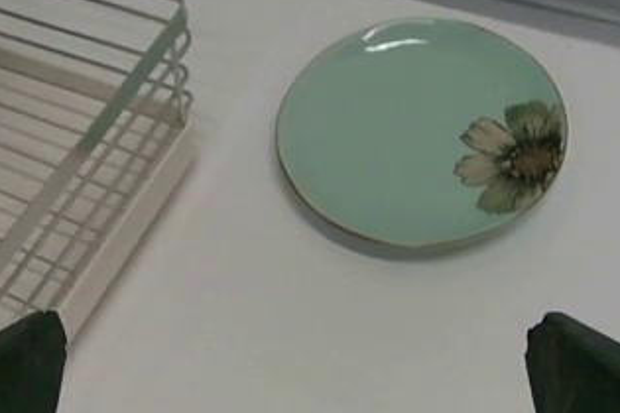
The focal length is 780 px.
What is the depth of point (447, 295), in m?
0.481
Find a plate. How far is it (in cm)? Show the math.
Location: (424, 128)
Endpoints: (276, 133), (565, 133)
Size in the image = 565 - 276 = 289 px
Physical size ≈ 19.7 cm
Depth = focal length * physical size / size in the image = 780 * 19.7 / 289 = 53.2 cm
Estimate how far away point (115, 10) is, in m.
0.651
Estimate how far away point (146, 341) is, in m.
0.487
